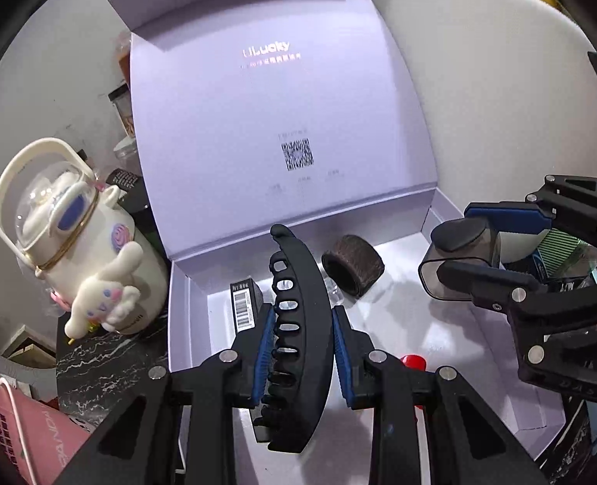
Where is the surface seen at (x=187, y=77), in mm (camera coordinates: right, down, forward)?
(-81, -122, 130)

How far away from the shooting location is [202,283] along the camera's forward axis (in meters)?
0.183

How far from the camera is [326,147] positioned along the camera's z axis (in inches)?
6.08

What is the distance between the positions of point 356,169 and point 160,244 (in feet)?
0.611

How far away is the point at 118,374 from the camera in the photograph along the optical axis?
0.516ft

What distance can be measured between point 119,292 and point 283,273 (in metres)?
0.118

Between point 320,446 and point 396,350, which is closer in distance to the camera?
point 320,446

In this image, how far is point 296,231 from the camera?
170mm

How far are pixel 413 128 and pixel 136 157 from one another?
1.060 feet

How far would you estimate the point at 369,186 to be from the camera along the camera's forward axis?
0.165m

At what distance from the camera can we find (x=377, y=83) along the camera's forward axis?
146mm

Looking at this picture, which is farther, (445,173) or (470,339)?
(445,173)

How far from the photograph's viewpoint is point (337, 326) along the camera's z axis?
0.101 metres

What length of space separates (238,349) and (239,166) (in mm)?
115

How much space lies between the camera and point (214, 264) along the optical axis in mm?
172

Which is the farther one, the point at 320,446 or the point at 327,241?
the point at 327,241

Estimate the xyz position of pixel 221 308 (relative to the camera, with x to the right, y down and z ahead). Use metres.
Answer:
(-0.066, 0.056, 0.190)

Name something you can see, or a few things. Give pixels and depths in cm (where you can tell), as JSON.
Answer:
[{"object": "open lilac box", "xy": [507, 409]}, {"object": "black carton", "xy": [245, 303], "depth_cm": 16.2}, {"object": "cream bottle", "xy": [69, 239]}, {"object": "dark hair band", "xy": [353, 264]}, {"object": "raised lid", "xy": [277, 116], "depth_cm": 14.5}, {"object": "dark marbled worktop", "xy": [107, 371]}]
